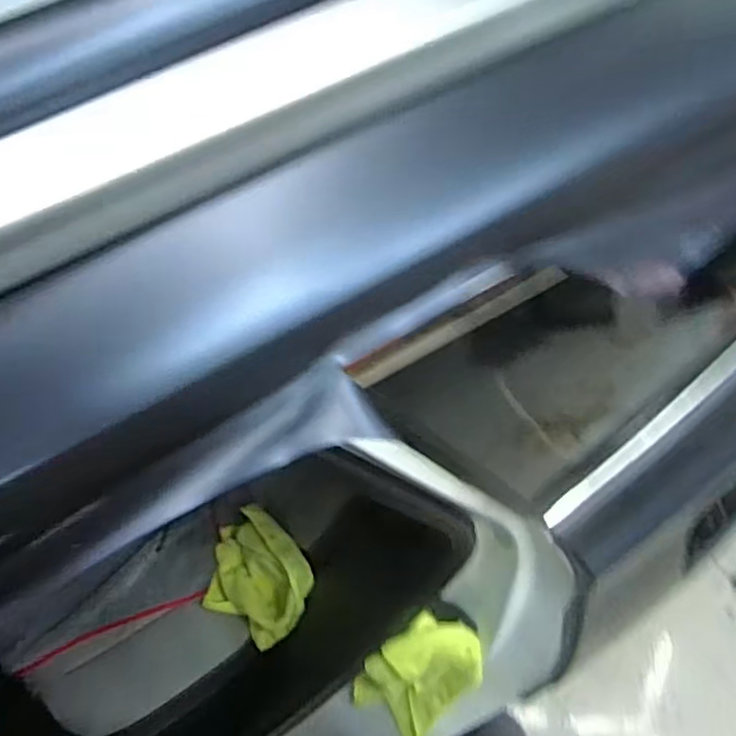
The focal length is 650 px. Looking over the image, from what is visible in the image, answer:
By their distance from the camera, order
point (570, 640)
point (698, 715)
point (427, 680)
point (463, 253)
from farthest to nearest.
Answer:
point (698, 715) > point (427, 680) > point (570, 640) > point (463, 253)

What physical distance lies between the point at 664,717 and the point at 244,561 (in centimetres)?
130.8

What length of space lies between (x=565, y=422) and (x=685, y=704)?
1.505 m

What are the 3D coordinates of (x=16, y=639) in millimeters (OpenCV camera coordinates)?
(-575, 445, 1029)

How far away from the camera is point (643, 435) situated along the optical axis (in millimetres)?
677

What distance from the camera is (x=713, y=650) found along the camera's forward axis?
179.2 cm

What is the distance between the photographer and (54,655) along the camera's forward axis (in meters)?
1.055

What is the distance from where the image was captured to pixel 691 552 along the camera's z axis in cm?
84.3

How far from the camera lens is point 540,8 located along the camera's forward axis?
41.4 centimetres

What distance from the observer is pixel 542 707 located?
1748 millimetres

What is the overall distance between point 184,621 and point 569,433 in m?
0.779

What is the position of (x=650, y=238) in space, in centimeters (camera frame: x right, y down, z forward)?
(18.7, -8.6, 45.1)

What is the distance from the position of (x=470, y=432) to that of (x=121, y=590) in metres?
0.766

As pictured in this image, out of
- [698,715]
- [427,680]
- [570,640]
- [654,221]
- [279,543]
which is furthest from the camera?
[698,715]

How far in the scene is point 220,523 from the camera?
1.204 m

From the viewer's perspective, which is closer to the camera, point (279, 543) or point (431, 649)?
point (431, 649)

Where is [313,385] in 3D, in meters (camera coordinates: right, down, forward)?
(-0.029, 0.009, 0.344)

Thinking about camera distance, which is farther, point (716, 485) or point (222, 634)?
point (222, 634)

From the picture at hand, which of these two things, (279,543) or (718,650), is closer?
(279,543)

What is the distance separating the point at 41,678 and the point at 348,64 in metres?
1.082

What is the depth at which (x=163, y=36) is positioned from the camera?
1.107 feet

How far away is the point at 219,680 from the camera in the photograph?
3.730 feet

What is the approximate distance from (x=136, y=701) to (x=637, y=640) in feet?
4.406
